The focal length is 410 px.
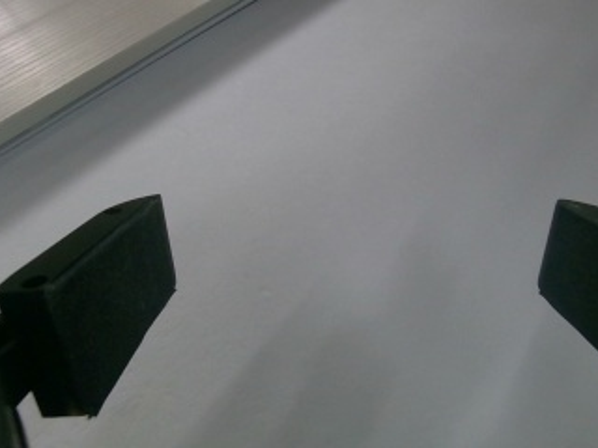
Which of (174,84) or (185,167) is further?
(174,84)

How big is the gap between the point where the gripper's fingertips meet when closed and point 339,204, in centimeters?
6.1

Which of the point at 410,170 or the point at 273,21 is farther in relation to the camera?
the point at 273,21

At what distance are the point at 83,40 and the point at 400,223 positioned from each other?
19.6 cm

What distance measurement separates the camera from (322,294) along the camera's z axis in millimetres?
149

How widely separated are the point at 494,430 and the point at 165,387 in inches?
4.12

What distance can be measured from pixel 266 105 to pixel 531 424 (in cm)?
17.5

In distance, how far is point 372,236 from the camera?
16.0cm

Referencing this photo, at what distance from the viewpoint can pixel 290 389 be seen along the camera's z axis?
13.1 cm

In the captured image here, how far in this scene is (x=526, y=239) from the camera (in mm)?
153

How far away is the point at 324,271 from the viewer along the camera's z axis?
0.154 metres

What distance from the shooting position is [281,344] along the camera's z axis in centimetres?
14.0

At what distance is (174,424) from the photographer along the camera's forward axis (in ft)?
0.423

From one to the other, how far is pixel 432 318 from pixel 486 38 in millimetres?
176

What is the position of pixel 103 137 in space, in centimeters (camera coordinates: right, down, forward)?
(-9.4, -4.2, 20.4)

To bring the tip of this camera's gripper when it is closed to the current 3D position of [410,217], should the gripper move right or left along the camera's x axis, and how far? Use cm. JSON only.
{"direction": "right", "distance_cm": 2.7}

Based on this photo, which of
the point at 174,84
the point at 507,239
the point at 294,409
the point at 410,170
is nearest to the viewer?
the point at 294,409

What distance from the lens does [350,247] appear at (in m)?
0.158

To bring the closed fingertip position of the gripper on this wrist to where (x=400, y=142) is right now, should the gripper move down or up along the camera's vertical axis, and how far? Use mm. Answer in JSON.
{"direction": "up", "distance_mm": 40}

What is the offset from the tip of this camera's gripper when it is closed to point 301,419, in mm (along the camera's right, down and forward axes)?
(-17, 59, 15)

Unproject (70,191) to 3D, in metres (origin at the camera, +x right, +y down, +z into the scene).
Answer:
(-0.101, -0.014, 0.186)

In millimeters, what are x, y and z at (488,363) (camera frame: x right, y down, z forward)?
(63, 46, 129)

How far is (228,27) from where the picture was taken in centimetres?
24.9

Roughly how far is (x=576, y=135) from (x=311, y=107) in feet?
0.420

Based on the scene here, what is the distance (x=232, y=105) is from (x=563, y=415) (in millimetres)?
189

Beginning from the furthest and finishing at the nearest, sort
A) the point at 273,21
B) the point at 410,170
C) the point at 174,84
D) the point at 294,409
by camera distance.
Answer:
the point at 273,21
the point at 174,84
the point at 410,170
the point at 294,409

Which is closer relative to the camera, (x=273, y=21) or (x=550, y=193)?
(x=550, y=193)
